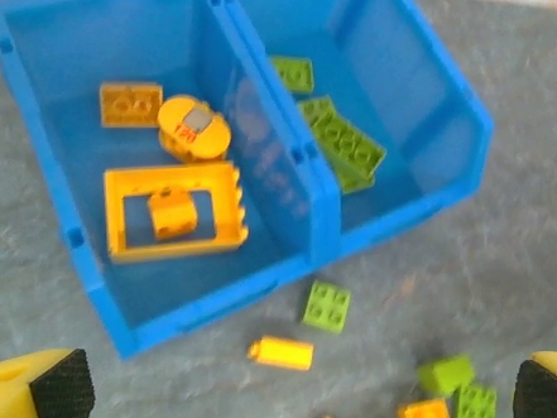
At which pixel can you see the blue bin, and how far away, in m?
(404, 75), 0.426 m

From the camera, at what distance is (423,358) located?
0.412 meters

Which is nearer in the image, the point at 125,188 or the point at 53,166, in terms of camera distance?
the point at 53,166

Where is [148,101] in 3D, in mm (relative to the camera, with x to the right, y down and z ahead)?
(-107, -88, 408)

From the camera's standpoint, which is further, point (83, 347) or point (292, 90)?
point (292, 90)

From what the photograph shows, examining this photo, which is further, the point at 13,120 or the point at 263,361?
the point at 13,120

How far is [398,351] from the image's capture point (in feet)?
1.342

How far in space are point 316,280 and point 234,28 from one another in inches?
8.25

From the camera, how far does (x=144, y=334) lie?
0.323 metres

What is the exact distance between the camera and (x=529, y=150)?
1.673ft

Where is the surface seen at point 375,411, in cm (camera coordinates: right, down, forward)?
(7.6, 15.7, 39.0)

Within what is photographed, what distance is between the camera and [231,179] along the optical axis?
0.398 m

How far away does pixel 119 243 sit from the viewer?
1.229 feet

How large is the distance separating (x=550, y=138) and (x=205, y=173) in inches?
14.77

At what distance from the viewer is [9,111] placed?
0.413 meters

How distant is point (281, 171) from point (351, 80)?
0.625 feet

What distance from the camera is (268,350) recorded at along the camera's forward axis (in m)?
0.359

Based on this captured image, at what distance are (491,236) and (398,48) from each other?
19.7 centimetres
